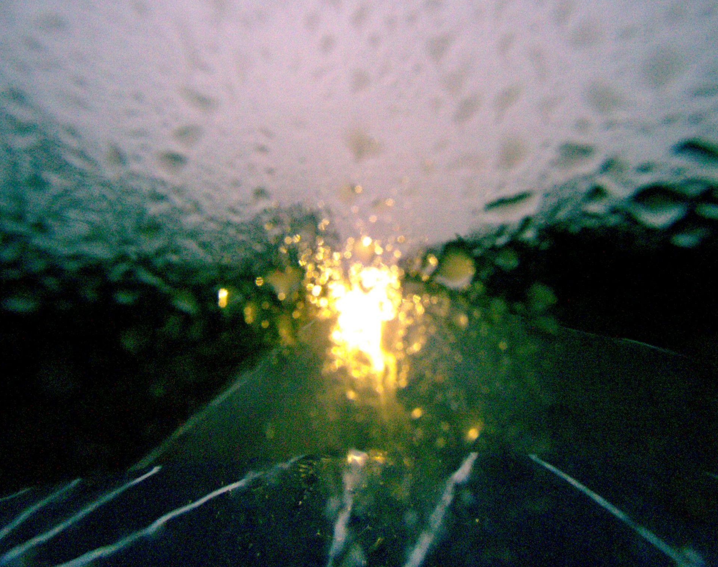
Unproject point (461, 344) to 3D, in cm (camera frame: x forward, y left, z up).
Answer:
(852, -258, -153)

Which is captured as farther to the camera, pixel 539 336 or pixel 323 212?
pixel 323 212

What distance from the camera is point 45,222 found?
2922 centimetres

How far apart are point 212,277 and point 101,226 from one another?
13367 mm

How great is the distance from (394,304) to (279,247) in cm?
4401

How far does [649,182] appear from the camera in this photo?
14.2m

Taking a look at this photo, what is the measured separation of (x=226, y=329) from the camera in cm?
1453

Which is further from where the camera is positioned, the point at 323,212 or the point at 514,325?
the point at 323,212

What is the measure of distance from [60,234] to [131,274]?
9387mm

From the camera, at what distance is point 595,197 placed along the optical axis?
19875mm

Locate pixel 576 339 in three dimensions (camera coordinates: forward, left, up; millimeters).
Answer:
(8868, -5711, -1476)

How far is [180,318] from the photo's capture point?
38.5ft

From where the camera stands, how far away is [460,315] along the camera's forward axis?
1460cm

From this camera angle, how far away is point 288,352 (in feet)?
26.6

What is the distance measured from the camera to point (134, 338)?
29.6ft

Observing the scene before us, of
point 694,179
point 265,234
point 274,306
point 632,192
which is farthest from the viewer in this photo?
point 265,234

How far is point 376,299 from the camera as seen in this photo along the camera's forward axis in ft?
76.8

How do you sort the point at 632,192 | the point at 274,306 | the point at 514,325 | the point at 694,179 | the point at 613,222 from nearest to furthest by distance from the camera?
the point at 514,325, the point at 694,179, the point at 632,192, the point at 613,222, the point at 274,306

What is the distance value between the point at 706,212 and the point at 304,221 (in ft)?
202

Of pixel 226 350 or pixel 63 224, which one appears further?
pixel 63 224

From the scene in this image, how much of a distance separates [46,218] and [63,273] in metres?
5.56

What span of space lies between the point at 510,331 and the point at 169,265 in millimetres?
44738

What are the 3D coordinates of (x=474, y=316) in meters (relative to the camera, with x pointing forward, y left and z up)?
(14.10, -4.84, -1.38)
